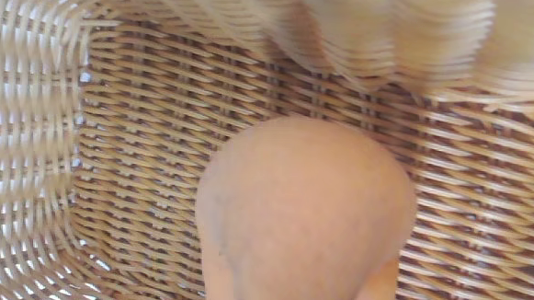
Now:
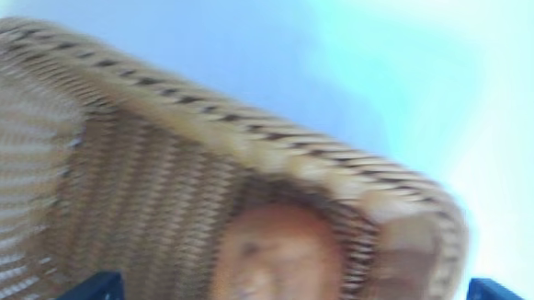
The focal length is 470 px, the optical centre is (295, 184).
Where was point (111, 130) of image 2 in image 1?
[127, 47]
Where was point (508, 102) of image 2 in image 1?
out of view
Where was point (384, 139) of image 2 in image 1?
out of view
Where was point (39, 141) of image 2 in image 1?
[36, 77]
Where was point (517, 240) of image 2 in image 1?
out of view
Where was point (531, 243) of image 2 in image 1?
out of view
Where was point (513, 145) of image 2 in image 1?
out of view
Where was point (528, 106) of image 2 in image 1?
out of view
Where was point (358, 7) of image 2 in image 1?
out of view
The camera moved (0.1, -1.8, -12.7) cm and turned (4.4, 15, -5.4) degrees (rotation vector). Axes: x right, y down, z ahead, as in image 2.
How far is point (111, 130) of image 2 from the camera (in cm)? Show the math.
Match in image 1: (127, 47)
Lens distortion: small
With the camera's turn undone = (127, 47) rotated by (-4.4, -15, 5.4) degrees = (-9, 46)
Shift in x = -9 − 111 = -120 px
Pixels from centre = -9 − 295 = -304 px
Depth = (focal length × move right − pixels from centre × move ahead) / shift = (470 × 0.1 − (-304) × (-12.7)) / (-120) = (47 − 3860.8) / (-120) = -3813.8 / (-120) = 31.8 cm
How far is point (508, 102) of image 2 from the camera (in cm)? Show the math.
Match in image 1: out of view, so can't triangulate
Depth ≈ 30.3 cm
